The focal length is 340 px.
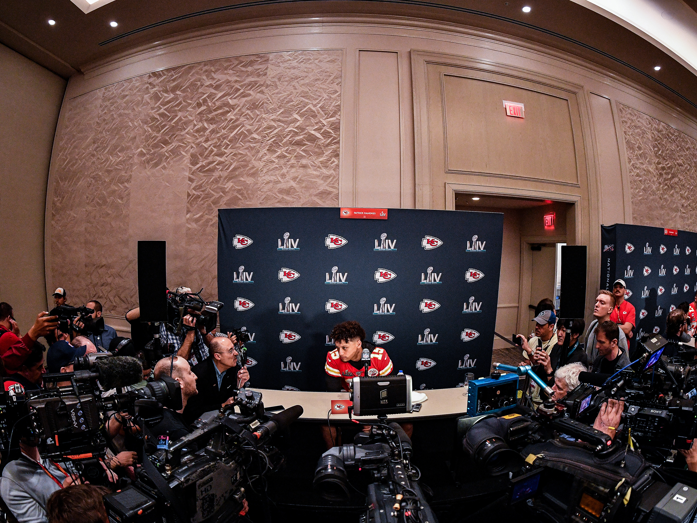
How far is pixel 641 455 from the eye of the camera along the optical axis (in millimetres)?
1486

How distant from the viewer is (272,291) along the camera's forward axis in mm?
4393

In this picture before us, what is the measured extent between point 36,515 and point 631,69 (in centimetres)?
955

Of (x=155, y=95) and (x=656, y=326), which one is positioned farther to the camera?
(x=656, y=326)

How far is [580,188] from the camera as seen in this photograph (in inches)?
230

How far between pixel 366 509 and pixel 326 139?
453cm

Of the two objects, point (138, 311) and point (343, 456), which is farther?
point (138, 311)

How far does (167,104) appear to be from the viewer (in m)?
5.50

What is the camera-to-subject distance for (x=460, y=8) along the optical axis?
16.4ft

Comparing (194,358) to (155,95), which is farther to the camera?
(155,95)

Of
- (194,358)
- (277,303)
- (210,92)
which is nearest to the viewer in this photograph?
(194,358)

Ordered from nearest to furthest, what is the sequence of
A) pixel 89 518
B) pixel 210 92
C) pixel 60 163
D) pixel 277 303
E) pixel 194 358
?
pixel 89 518 < pixel 194 358 < pixel 277 303 < pixel 210 92 < pixel 60 163

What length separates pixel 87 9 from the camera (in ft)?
16.6

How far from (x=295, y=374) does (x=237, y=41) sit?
16.3ft

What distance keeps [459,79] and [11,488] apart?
20.6 ft

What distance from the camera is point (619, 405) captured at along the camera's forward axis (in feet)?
5.86

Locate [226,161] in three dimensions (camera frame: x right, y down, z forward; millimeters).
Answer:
(-1809, -1487, 5189)

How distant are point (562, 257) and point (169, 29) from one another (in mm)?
7096

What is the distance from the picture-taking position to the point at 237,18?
521cm

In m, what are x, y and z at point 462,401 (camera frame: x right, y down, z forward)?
(1.00, 1.23, 2.95)

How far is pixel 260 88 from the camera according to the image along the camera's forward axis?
516cm

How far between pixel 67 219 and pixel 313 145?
4.73m

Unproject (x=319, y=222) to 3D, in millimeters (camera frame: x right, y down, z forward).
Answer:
(-362, -487, 4352)
